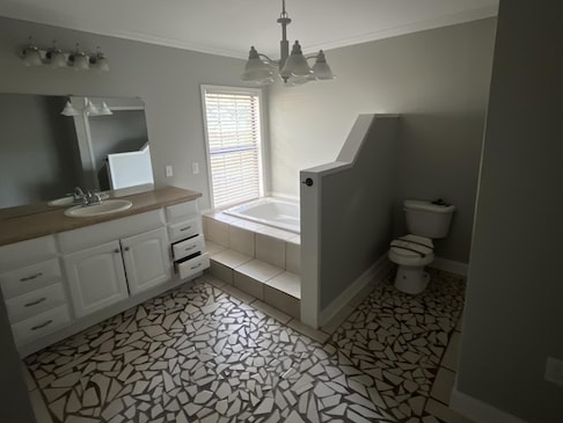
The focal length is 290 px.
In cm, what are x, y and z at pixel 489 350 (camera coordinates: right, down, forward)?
(99, 65, 141)

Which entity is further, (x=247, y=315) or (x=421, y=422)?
(x=247, y=315)

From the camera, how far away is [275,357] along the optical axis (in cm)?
198

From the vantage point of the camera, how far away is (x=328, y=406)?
5.45 feet

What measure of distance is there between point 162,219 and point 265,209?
4.93ft

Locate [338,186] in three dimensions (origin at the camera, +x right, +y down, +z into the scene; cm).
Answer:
(42, -20, 206)

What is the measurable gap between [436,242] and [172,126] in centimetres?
295

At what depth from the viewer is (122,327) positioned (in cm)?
232

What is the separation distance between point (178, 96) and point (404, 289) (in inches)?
114

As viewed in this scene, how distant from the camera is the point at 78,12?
6.47 ft

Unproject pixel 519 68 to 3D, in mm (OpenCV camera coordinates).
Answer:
(908, -547, 1028)

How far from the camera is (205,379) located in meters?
1.85

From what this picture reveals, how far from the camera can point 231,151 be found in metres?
3.59

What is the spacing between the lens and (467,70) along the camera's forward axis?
2.30 metres

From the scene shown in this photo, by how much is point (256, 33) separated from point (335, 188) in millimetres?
1719

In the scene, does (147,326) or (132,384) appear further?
(147,326)

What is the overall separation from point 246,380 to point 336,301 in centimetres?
88

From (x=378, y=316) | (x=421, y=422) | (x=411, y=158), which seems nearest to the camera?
(x=421, y=422)

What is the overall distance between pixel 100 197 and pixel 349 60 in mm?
2794

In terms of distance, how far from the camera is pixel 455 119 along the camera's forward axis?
246 centimetres

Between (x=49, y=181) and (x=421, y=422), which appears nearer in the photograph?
(x=421, y=422)

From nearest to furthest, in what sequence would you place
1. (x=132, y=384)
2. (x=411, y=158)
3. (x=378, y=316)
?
(x=132, y=384), (x=378, y=316), (x=411, y=158)

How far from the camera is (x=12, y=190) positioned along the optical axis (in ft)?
7.07
